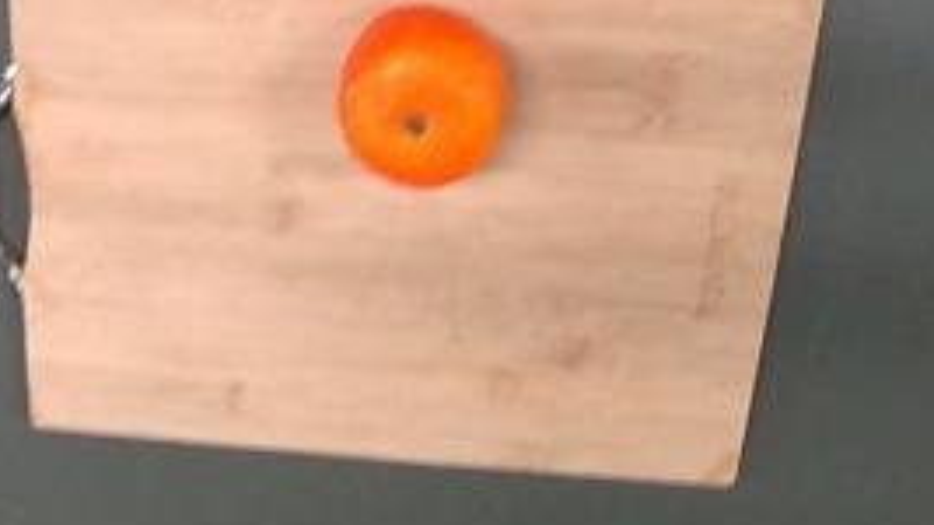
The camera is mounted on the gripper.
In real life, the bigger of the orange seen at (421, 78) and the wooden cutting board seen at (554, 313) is the wooden cutting board.
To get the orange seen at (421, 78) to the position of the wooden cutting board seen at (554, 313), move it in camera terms 6.4 cm to the right, 9.7 cm down and 9.1 cm forward.
